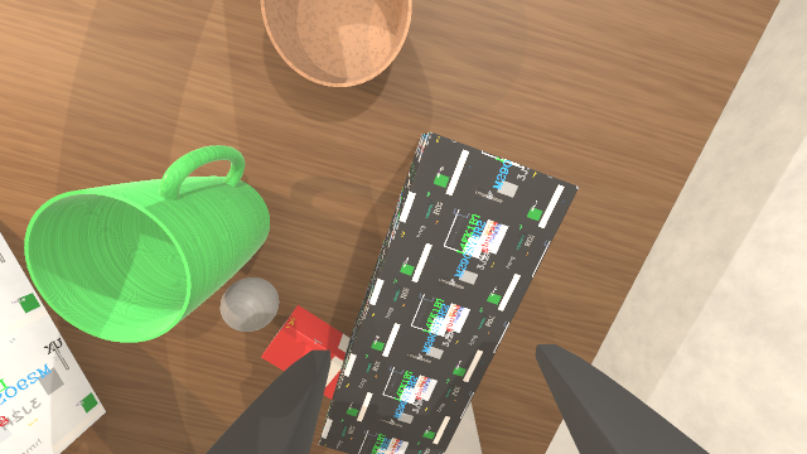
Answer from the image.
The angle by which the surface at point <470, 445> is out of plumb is 90°.
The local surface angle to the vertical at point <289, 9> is 17°.
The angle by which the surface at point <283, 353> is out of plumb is 90°.
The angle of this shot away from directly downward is 16°.
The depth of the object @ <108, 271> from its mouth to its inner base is 0.120 m.
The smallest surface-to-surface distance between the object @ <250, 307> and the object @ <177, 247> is 0.013 m.
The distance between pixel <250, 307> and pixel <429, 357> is 0.172 m.
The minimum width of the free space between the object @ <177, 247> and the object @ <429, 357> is 0.098 m.
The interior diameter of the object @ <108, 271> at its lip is 0.089 m.
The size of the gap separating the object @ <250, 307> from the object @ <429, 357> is 0.073 m.
